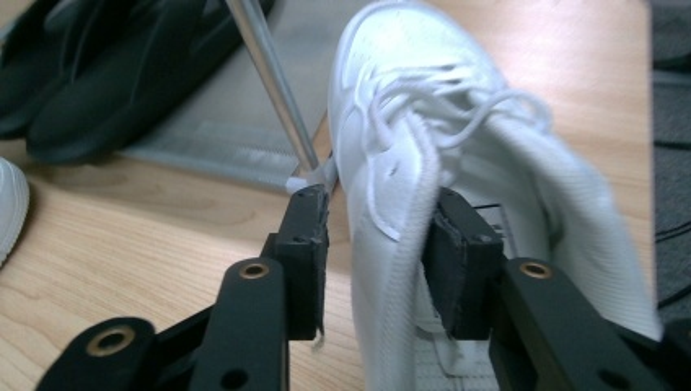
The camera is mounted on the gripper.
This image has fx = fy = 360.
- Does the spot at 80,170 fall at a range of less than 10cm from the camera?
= No
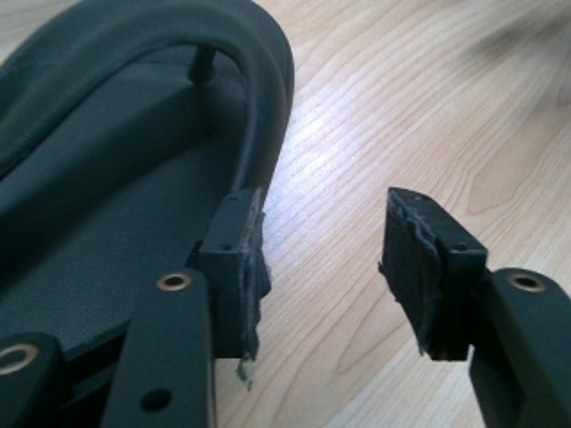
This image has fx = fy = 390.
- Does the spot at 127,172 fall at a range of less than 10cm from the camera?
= No
